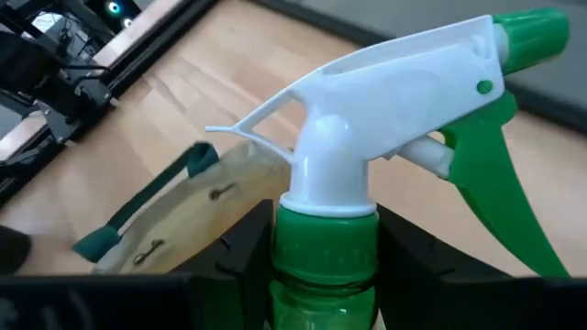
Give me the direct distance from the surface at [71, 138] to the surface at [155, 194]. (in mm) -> roughly 424 millimeters
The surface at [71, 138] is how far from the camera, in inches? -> roughly 20.8 inches
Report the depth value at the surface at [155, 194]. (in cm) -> roughly 22.6 centimeters
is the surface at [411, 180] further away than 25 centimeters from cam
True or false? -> true
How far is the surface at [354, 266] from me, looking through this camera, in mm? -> roughly 75 millimeters
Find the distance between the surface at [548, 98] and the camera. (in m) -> roughly 0.303 meters
